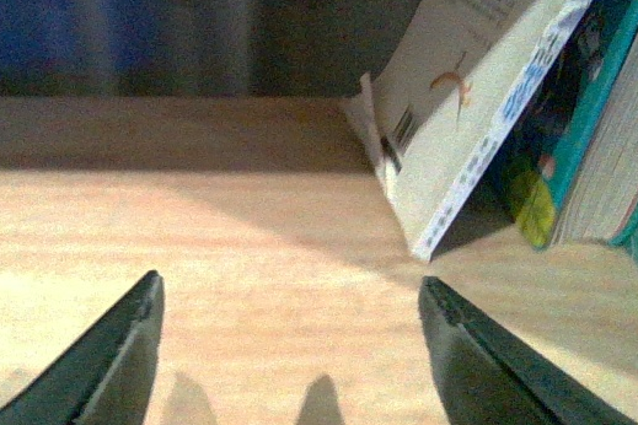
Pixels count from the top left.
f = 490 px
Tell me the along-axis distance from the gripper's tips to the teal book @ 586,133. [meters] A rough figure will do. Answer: 0.11 m.
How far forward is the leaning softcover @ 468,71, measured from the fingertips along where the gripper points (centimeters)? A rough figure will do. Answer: 14 cm.
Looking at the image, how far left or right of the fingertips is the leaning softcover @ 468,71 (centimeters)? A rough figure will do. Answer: Right 9 cm.
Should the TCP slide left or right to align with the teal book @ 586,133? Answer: Right.
